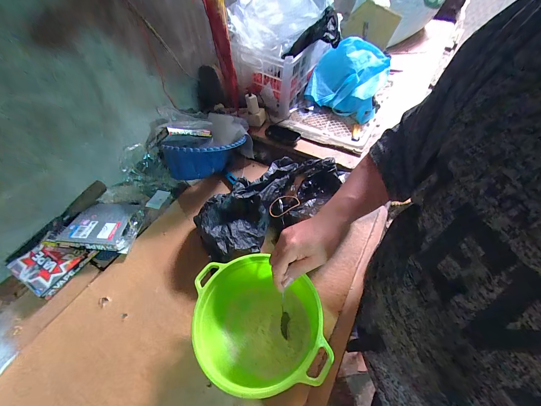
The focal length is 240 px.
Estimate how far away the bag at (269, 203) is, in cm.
59.5
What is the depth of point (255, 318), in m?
0.38
